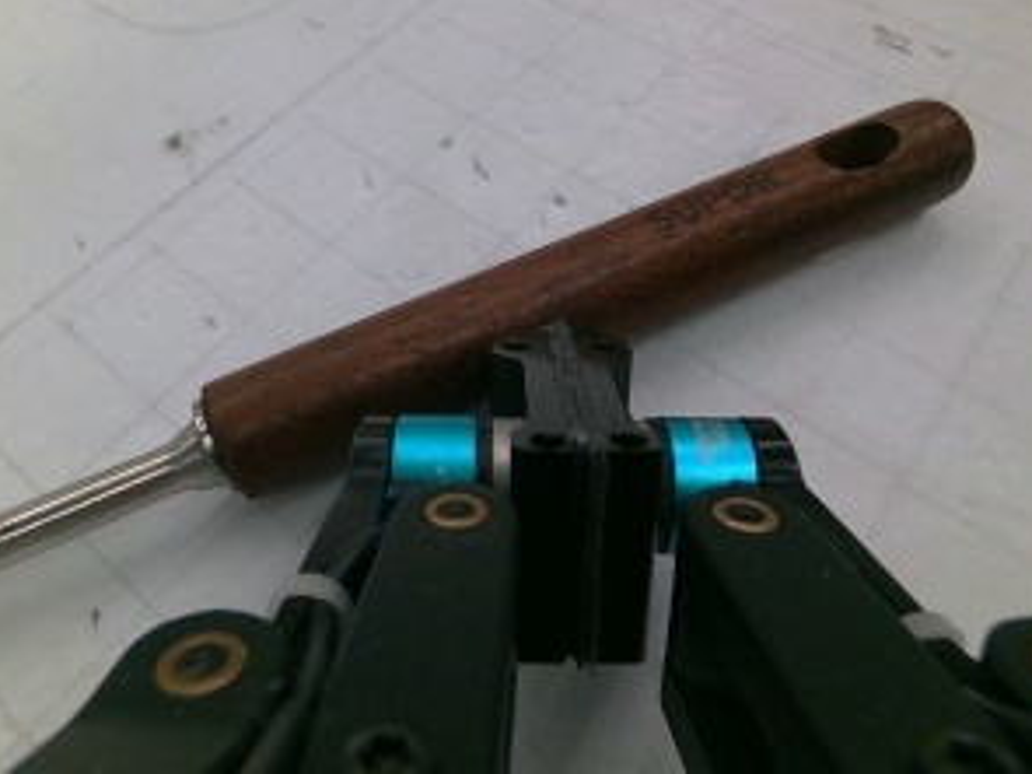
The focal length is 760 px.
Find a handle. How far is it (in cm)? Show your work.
Pixel: (683, 253)
Opposite edges: (216, 446), (966, 127)
Size in pixels = sqrt((966 - 216)**2 + (446 - 127)**2) = 815 px
True size ~ 12.8 cm
Distance = focal length * true size / size in pixels = 760 * 12.8 / 815 = 11.9 cm
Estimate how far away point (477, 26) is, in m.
0.163
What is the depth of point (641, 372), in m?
0.119
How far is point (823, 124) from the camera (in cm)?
14.5
